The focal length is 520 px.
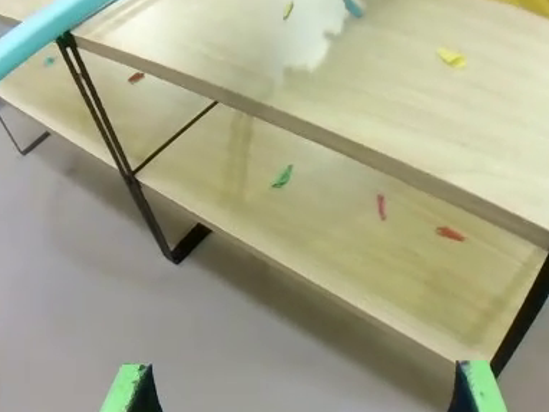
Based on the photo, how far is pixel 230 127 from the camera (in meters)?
0.566

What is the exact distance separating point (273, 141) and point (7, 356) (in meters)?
0.440

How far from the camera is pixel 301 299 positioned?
0.600m

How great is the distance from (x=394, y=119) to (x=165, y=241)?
16.25 inches

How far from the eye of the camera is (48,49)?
0.767 m

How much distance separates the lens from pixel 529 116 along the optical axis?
266 millimetres

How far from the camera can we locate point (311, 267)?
1.423ft

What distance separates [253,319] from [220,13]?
352 millimetres

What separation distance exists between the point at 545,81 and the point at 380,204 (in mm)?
210

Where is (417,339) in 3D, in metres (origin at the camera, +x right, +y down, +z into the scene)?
(0.110, 0.102, 0.377)

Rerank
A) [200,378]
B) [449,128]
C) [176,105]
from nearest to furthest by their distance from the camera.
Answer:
[449,128] < [200,378] < [176,105]

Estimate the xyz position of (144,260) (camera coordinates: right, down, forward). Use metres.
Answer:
(-0.172, 0.071, 0.667)

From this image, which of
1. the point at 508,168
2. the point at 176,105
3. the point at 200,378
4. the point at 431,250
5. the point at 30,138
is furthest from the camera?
the point at 30,138

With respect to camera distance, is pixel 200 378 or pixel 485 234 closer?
pixel 485 234

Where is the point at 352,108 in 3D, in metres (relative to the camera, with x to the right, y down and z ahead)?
(0.044, -0.055, 0.287)

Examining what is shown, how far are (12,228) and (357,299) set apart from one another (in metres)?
0.582

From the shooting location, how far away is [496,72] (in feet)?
0.964

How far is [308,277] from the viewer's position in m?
0.428

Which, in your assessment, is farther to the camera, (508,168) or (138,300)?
(138,300)

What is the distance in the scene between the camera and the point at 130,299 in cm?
63.1

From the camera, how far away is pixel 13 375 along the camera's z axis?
0.579 meters

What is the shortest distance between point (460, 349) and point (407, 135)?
189 mm

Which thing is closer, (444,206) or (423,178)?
(423,178)
